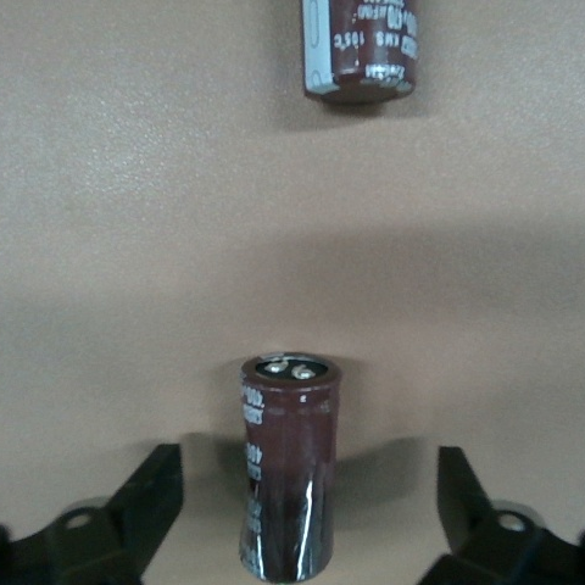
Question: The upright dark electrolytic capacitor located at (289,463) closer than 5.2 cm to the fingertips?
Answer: Yep

